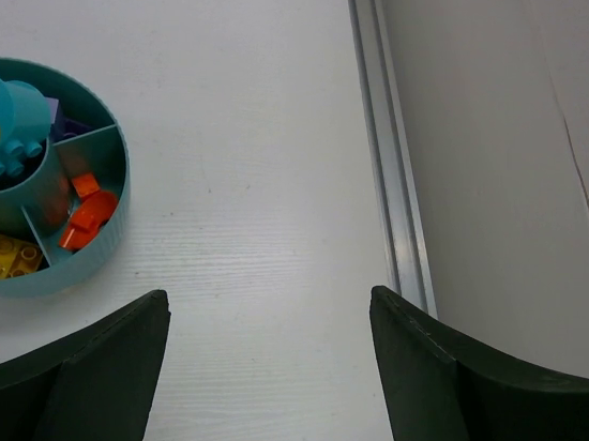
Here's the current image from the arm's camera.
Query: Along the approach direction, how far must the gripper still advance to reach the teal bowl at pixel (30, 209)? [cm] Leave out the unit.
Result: 10
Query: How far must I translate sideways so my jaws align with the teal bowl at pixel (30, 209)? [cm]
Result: left by 15
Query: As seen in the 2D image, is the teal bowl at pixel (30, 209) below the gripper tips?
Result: no
